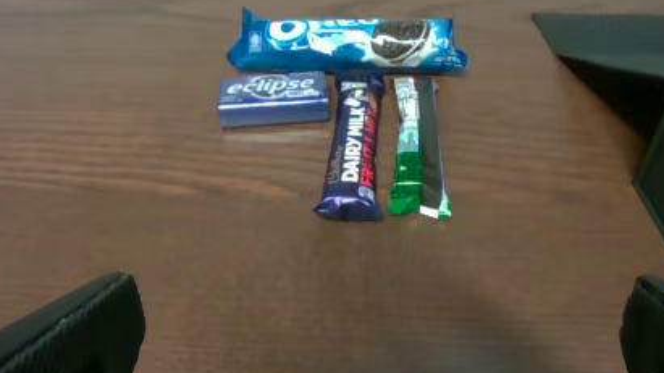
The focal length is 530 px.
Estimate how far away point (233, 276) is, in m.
0.284
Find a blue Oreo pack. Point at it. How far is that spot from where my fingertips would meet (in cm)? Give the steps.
Where the fingertips would meet: pixel (373, 303), depth ~ 9.5 cm
Blue Oreo pack: pixel (286, 44), depth ~ 41.1 cm
Forward = object depth - fingertip depth = 41.1 - 9.5 = 31.6 cm
Right of the fingertips ~ -7.1 cm
Down from the fingertips ~ -9.1 cm
Total distance = sqrt(forward**2 + right**2 + down**2) = sqrt(31.6**2 + (-7.1)**2 + (-9.1)**2) = 33.6 cm
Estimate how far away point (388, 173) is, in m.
0.334
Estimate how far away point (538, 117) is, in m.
0.404
